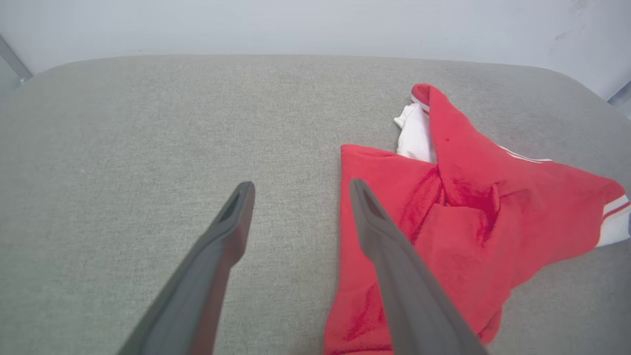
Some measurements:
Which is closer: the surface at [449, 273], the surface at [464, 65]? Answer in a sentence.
Measured from the camera, the closer of the surface at [449, 273] and the surface at [464, 65] is the surface at [449, 273].
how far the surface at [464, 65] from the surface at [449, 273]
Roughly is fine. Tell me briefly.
Straight-line distance, the surface at [464, 65] to the surface at [449, 273]: 46cm.
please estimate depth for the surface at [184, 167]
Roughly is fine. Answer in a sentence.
The distance from the camera to the surface at [184, 167] comes out to 25cm.
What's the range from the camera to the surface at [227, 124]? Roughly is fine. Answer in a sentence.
From the viewpoint of this photo, the surface at [227, 124] is 29cm away.
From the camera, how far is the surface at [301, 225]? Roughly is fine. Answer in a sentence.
The surface at [301, 225] appears at a camera distance of 22cm.
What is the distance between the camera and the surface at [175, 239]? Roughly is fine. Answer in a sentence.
Looking through the camera, the surface at [175, 239] is about 21cm away.
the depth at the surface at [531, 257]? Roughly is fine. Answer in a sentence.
The estimated depth of the surface at [531, 257] from the camera is 19cm.
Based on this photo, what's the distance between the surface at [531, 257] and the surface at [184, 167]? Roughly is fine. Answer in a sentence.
Between the surface at [531, 257] and the surface at [184, 167], the distance is 33cm.
